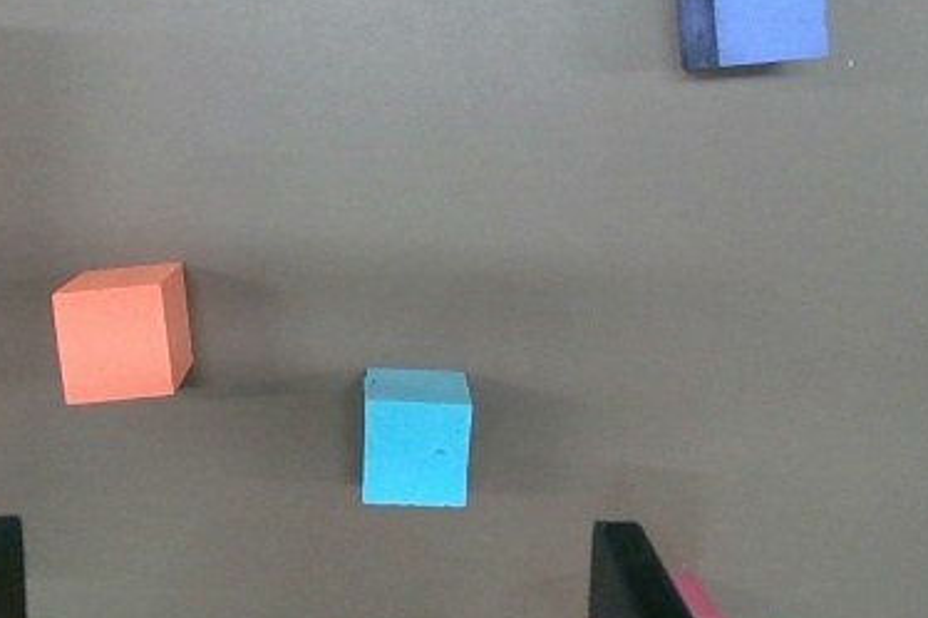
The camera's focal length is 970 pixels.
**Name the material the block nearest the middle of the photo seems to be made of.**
Painted wood or foam

**Looking down from my wrist, is the spot at (125,328) off to my left? Return a boolean.**
true

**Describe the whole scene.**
A few colored blocks sit spread out on a plain grey-brown surface: an orange one at the left, a light blue one near the center and a darker blue one cut off at the top right. Dark gripper fingers show at the bottom edge, and a bit of something pink peeks out beside the right-hand one.

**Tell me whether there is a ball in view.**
No, there is no ball in view.

